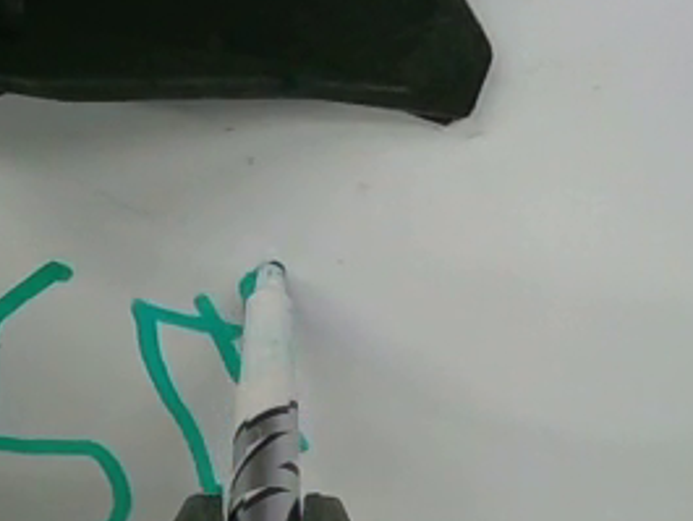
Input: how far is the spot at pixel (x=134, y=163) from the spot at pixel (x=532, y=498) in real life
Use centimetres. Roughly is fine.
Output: 10
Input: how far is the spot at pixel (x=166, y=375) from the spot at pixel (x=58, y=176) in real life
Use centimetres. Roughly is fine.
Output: 4
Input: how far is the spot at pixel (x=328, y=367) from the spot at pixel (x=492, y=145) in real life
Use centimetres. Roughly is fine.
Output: 5
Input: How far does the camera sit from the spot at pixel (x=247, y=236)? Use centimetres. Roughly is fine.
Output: 18
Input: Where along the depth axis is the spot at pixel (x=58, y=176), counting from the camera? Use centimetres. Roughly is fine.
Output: 17
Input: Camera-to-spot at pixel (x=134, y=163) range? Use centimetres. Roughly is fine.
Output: 17
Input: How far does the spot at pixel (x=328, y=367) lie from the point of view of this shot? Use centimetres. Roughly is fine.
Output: 19
